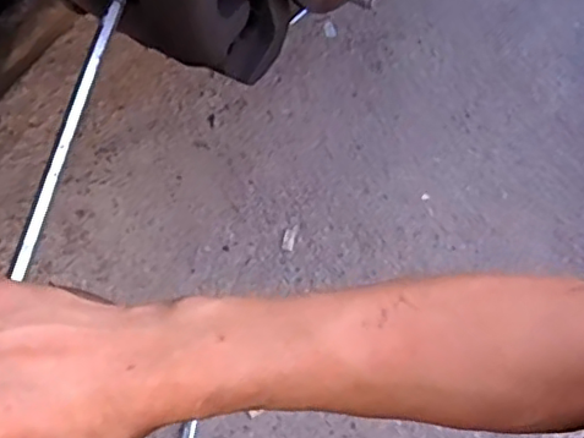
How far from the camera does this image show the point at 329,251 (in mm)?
779

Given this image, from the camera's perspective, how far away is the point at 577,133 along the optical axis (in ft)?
2.795

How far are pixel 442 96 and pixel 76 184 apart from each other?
0.458 meters

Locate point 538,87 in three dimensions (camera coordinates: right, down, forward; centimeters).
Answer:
(31.5, -16.9, 88.8)

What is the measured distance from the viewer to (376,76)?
2.956ft

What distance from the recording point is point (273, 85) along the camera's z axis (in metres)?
0.900

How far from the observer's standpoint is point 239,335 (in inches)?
12.03

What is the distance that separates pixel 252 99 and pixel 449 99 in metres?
0.247

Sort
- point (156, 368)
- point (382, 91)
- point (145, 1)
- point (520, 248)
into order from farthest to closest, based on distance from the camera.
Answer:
point (382, 91) → point (520, 248) → point (145, 1) → point (156, 368)

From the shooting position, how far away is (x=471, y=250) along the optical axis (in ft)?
2.548

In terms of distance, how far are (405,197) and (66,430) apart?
22.85 inches

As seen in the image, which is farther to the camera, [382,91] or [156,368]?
[382,91]

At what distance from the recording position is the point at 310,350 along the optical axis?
307 mm

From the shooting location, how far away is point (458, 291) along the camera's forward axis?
32.5 cm

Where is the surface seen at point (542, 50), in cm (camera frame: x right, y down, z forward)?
(33.4, -22.4, 92.2)

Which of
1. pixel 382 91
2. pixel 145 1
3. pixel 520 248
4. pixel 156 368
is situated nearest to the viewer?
pixel 156 368

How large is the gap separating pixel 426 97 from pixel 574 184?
0.693 ft

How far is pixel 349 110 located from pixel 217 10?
0.460 m

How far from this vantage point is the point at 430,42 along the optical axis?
0.926 m

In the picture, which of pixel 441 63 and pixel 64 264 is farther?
pixel 441 63

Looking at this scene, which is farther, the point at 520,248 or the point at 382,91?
the point at 382,91

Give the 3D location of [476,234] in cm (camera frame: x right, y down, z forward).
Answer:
(21.1, 1.7, 79.0)

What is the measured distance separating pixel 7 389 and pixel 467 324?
195 mm
